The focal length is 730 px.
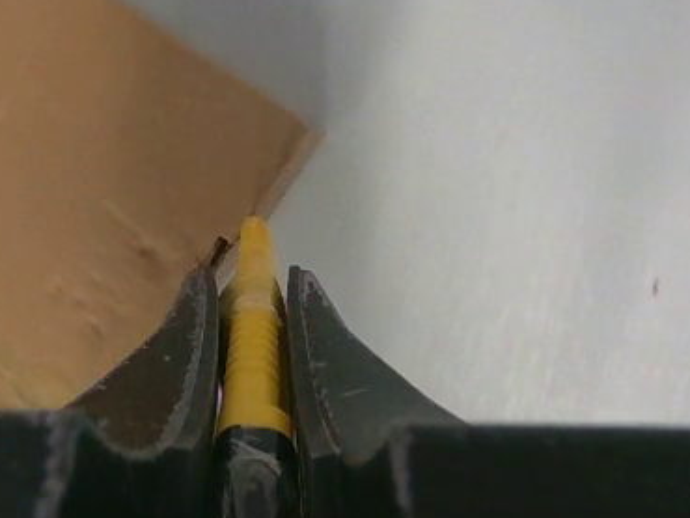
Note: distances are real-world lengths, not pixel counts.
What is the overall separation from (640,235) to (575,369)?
0.148 ft

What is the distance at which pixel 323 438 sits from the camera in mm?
73

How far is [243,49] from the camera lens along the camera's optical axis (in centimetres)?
23.2

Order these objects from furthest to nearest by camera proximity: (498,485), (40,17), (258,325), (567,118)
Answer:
(567,118) > (40,17) > (258,325) > (498,485)

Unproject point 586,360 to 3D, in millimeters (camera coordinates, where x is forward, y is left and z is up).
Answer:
(235, -73, -30)

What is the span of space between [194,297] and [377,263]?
118mm

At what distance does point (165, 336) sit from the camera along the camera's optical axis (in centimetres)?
10.6

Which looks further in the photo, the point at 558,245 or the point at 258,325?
the point at 558,245

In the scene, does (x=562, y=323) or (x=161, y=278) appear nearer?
(x=161, y=278)

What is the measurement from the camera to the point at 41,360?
215mm

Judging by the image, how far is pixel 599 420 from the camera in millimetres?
237

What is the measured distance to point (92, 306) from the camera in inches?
8.35

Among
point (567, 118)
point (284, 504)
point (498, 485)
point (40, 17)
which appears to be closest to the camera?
point (498, 485)

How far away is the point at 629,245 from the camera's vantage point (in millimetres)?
230

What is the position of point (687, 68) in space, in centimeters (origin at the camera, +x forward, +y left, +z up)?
(22.3, -10.0, 5.7)

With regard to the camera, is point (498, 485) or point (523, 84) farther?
point (523, 84)

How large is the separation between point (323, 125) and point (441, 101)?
0.04 m

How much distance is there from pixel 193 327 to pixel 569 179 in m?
0.15

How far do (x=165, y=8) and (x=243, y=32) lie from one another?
28mm

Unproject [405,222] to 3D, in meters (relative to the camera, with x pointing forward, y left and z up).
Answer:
(0.235, -0.018, 0.012)

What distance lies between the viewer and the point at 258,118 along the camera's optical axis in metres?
0.20

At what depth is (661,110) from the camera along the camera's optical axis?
0.23 metres

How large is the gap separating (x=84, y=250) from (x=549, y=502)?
0.20m
